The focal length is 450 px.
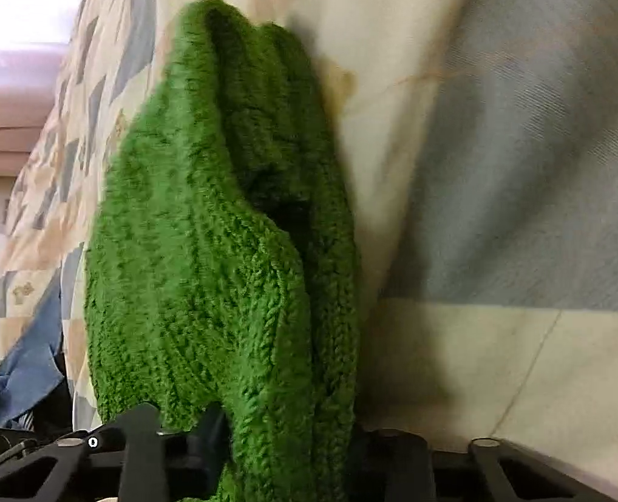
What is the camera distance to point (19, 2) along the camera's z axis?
4.490 ft

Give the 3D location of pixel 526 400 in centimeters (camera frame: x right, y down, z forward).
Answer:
(4.4, 2.8, 7.9)

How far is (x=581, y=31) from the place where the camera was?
0.074 m

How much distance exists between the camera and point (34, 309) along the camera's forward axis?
92.4 cm

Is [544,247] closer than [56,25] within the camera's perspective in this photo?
Yes

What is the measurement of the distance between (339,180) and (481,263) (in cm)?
4.3

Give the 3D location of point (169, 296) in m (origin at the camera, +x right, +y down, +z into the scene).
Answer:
(-0.040, 0.013, 0.125)

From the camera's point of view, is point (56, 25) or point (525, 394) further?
point (56, 25)

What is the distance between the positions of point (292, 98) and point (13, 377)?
3.246 feet

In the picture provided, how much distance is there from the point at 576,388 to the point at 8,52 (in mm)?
2183

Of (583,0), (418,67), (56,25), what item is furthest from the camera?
(56,25)

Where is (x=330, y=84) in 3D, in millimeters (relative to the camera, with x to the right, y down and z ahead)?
(7, -48, 125)

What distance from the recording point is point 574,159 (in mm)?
79

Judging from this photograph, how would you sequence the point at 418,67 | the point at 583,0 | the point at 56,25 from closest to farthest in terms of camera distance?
1. the point at 583,0
2. the point at 418,67
3. the point at 56,25

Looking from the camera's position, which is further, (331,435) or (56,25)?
(56,25)

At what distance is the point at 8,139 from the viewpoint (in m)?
1.856

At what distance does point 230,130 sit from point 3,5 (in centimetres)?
200.5

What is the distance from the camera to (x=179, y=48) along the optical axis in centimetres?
12.2

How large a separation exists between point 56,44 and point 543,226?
2.121 metres

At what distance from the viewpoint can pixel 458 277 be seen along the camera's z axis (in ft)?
0.327

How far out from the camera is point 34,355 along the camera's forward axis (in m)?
0.835

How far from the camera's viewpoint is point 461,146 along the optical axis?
9.9cm
